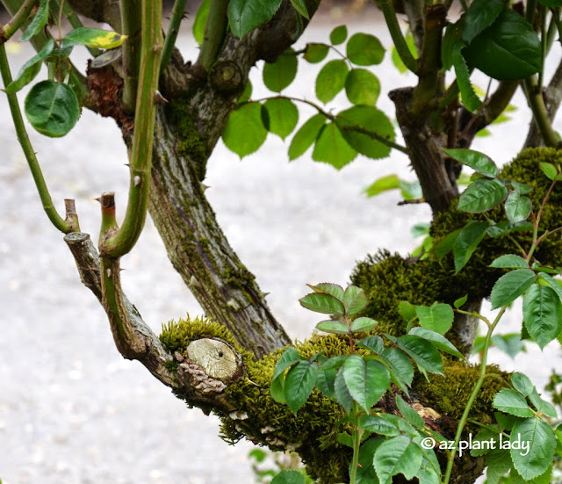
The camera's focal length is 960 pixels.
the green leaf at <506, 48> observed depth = 67.3 cm
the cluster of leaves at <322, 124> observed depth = 86.7 cm
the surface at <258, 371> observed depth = 66.3 cm
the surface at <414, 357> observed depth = 59.4 cm
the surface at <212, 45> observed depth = 75.5 cm
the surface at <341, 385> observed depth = 56.3 cm
